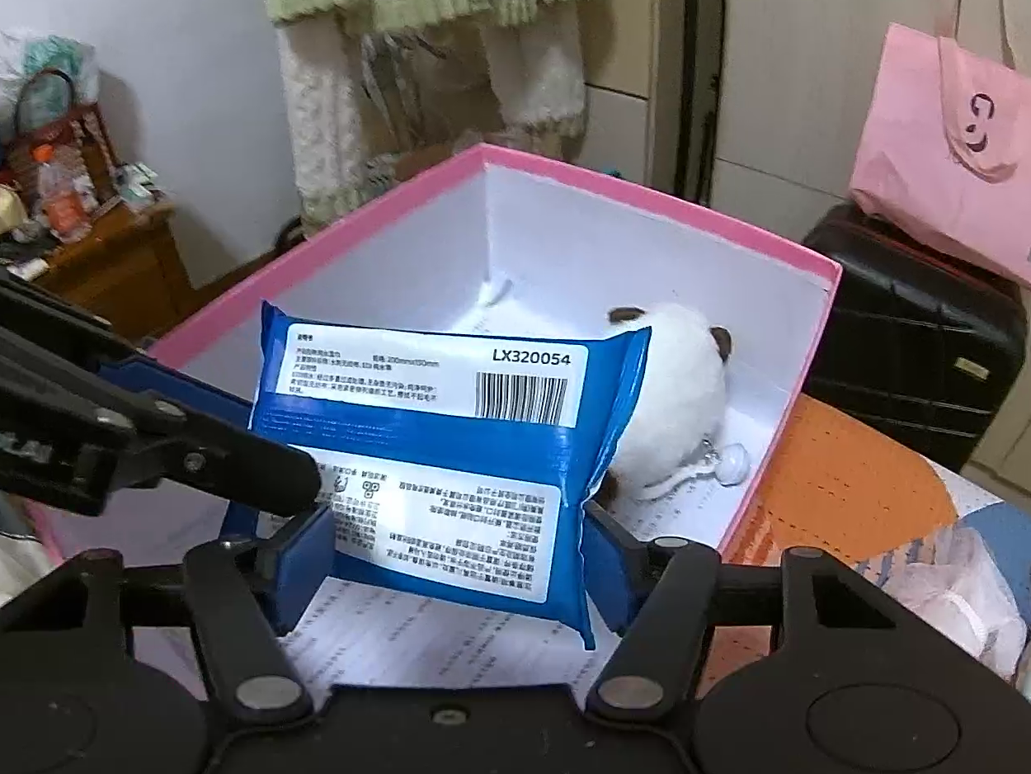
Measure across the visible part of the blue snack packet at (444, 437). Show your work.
Real size ≈ 6.5 cm
Endpoints: (429, 596), (454, 334)
Apparent size = √((454 - 429)² + (596 - 334)²) = 263 px
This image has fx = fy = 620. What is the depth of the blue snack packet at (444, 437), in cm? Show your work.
Depth = focal length × real size / apparent size = 620 × 6.5 / 263 = 15.3 cm
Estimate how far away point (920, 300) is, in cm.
59.2
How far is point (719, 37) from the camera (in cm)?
81.1
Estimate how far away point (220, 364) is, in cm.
25.1
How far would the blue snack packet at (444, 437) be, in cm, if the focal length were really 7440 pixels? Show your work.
Depth = focal length × real size / apparent size = 7440 × 6.5 / 263 = 183.9 cm
